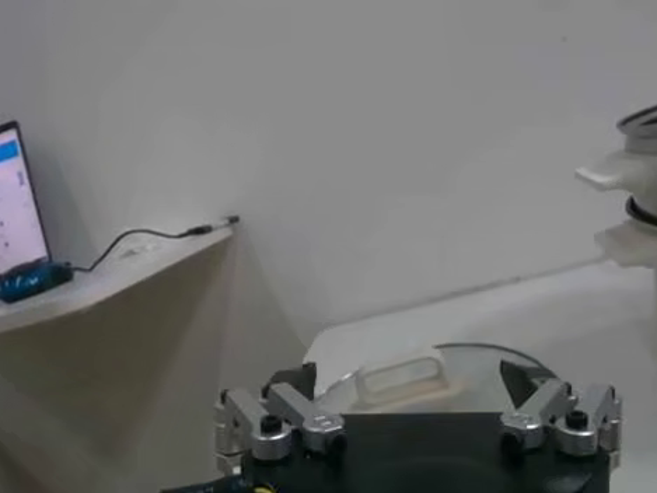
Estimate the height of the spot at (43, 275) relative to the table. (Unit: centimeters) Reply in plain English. Relative to the table, the height of the spot at (43, 275) is 22.8 cm.
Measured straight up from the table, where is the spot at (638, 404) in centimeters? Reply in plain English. Measured up from the table, the spot at (638, 404) is at 0.0 cm.
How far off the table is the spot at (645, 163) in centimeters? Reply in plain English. The spot at (645, 163) is 19.5 cm above the table.
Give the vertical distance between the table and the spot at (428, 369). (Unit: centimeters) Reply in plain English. The spot at (428, 369) is 4.5 cm above the table.
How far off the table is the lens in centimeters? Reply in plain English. The camera is 25.9 cm above the table.
